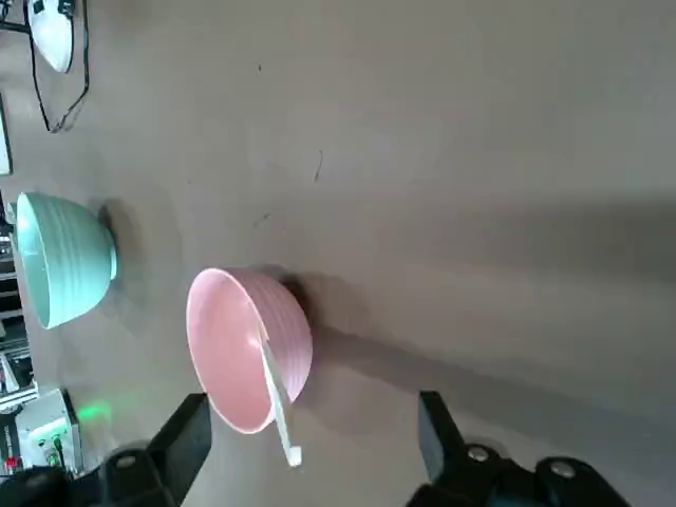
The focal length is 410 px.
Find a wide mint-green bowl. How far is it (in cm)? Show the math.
Pixel: (67, 248)
Opposite edges: (54, 197), (82, 313)
Span in pixels = √((82 − 54)² + (313 − 197)²) = 119 px
Actual span ≈ 16.5 cm
Depth = focal length × actual span ÷ span in pixels = 410 × 16.5 ÷ 119 = 56.8 cm
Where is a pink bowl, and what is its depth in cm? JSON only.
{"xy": [238, 306], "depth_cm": 33.5}
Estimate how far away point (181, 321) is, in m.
0.48
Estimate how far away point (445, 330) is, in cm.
22.6
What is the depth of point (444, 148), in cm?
21.0
